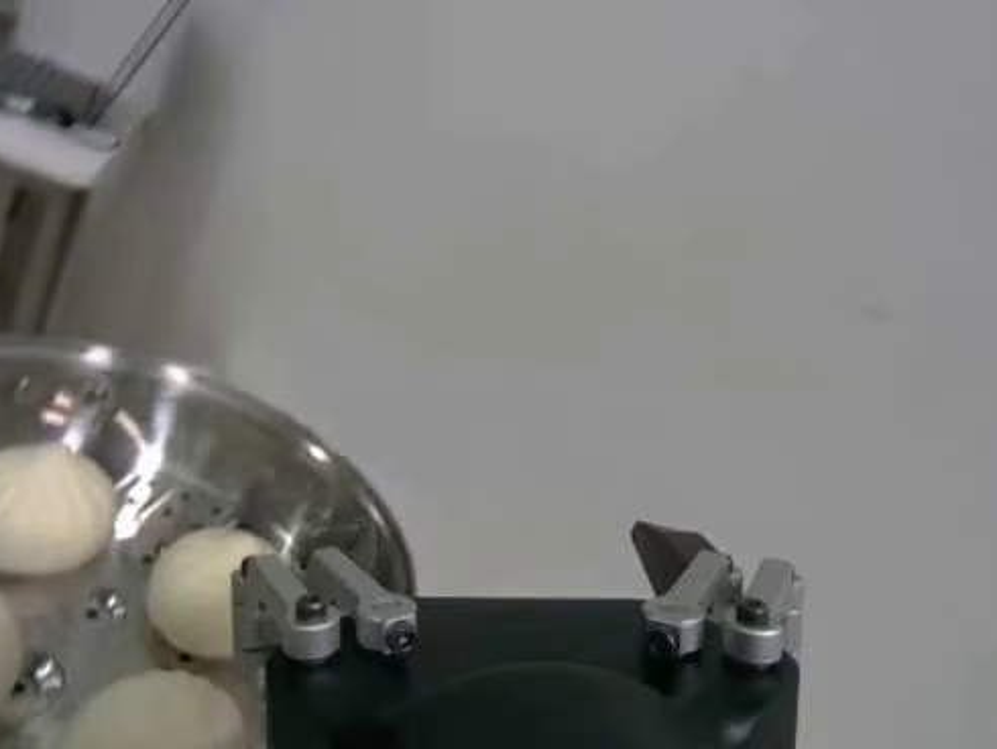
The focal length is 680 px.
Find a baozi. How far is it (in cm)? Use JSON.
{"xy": [31, 505], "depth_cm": 34.3}
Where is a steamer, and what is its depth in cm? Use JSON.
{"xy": [228, 430], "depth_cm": 46.2}
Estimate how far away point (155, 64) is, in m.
1.076
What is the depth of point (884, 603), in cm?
35.5
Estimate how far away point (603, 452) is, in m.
0.506
